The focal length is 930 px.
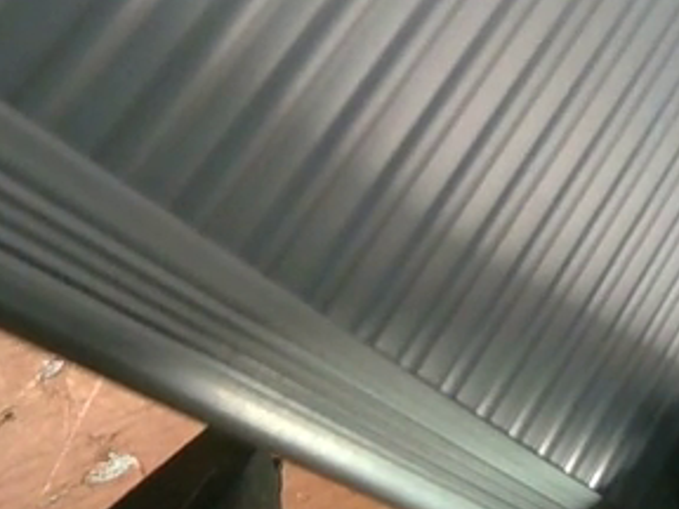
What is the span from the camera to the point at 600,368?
8.0cm

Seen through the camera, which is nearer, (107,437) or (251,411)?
(251,411)

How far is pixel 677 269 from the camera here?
0.270 feet

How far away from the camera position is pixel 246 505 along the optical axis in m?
0.088

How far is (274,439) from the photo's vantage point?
0.067 meters

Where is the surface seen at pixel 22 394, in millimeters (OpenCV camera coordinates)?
(-37, 16, 119)

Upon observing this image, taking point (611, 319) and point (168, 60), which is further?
point (611, 319)

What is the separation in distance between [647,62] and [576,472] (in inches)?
1.43

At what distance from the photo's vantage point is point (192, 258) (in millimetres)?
59

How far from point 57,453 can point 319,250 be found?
0.075 m

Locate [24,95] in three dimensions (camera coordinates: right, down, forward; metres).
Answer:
(-0.017, -0.009, 0.053)

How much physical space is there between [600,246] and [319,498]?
9.3 cm

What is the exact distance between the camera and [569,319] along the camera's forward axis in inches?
3.02

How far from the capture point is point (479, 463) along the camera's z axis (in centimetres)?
7.6

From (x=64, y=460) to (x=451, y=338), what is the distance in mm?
73

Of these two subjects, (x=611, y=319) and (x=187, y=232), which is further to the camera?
(x=611, y=319)

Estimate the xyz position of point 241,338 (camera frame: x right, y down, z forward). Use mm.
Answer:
(-6, 5, 63)

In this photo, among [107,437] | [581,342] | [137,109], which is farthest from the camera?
[107,437]

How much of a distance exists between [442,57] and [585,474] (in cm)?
4.1

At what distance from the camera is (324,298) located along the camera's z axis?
0.212ft

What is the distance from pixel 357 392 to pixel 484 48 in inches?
1.04

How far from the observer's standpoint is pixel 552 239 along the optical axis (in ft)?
0.241

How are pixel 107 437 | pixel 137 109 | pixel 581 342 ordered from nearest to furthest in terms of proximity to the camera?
pixel 137 109, pixel 581 342, pixel 107 437
